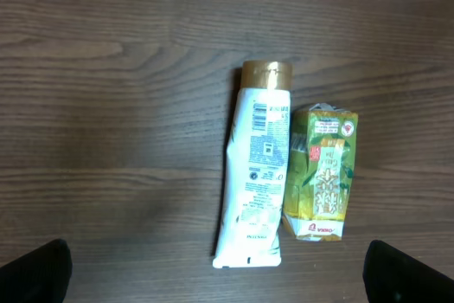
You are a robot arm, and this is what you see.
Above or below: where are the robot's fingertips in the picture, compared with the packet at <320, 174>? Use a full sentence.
In the picture, the robot's fingertips are below the packet at <320, 174>.
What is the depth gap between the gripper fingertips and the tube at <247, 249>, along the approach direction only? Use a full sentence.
The gripper's remaining advance to be level with the tube at <247, 249> is 145 mm.
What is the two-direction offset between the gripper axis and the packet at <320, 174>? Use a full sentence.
To center the packet at <320, 174> on the tool axis, the gripper moves 100 mm to the right and 56 mm down.
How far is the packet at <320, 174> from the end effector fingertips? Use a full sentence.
The gap between the jaw tips and the packet at <320, 174> is about 193 mm.
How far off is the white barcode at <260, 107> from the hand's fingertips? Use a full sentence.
Measured at the fingertips, my distance to the white barcode at <260, 107> is 186 mm.
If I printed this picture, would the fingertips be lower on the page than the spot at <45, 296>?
No.
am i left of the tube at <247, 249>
Yes
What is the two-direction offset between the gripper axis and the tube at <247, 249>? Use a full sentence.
In the gripper's frame, pointing the fingers straight at the tube at <247, 249> calls for a shift of 36 mm to the right and 139 mm down.
